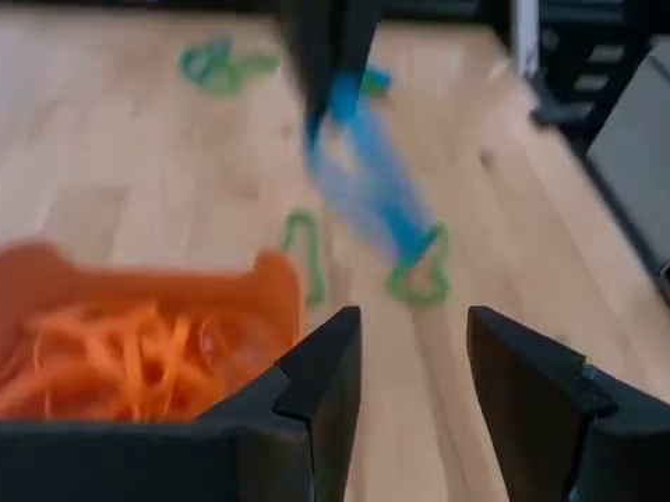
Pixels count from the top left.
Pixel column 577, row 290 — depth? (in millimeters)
297 millimeters.
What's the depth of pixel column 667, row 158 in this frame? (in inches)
67.9 inches.
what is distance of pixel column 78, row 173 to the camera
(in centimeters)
35.0 centimeters.
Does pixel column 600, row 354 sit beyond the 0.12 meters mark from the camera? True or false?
True.
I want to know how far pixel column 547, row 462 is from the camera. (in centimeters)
6.6 centimeters.
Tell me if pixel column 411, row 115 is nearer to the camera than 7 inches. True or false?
False.
